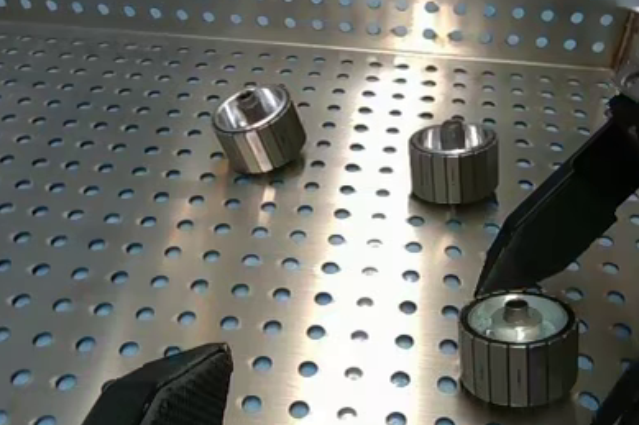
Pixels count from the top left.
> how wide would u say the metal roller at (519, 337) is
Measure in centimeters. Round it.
Roughly 4 cm
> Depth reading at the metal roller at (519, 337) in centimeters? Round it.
Roughly 20 cm
